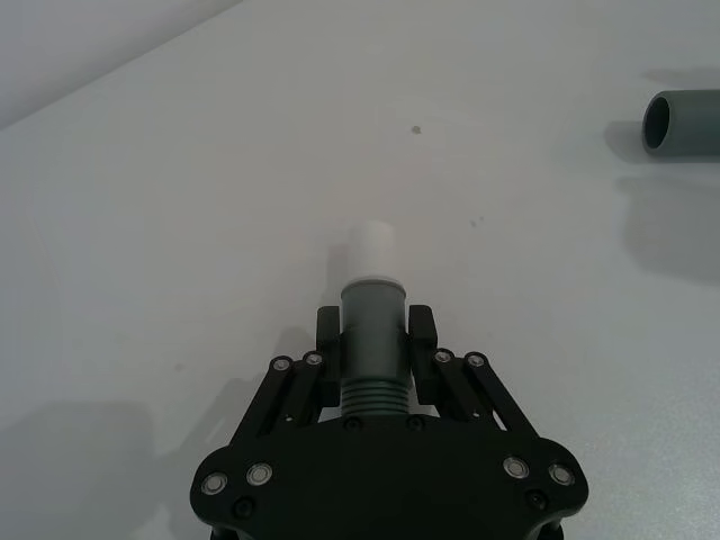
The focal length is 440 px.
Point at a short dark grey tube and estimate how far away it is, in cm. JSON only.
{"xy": [681, 123], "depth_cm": 20.4}
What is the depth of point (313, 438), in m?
0.111
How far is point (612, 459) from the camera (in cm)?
16.1
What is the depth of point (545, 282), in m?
0.191
